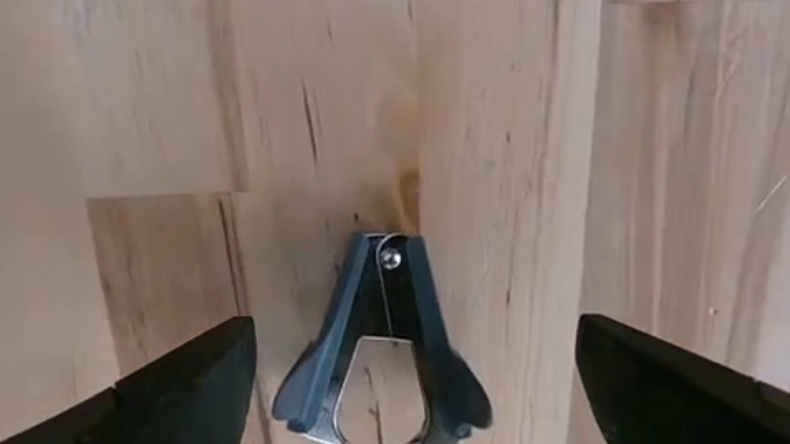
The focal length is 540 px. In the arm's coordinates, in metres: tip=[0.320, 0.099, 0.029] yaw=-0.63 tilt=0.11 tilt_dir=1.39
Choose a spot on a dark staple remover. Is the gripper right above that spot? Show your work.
Dark staple remover: at (385, 299)
Spot straight below the gripper: (418, 290)
Error right in the image ≈ -0.008 m
Error up in the image ≈ -0.002 m
Image right, in the arm's axes = (cos(yaw), sin(yaw)) = (cos(-0.63), sin(-0.63)) = (0.808, -0.589)
Image up, in the arm's axes = (-sin(yaw), cos(yaw)) = (0.589, 0.808)
Move = error right × image right + error up × image up = -0.008 × (0.808, -0.589) + (-0.002) × (0.589, 0.808) = (-0.008, 0.003) m
Goal = tip + move = (0.320, 0.099) + (-0.008, 0.003) = (0.312, 0.102) m
Length of the move = √((-0.008)² + 0.003²) = 0.009 m
Lined up (within 0.02 m)? 0.009 < 0.02, so yes
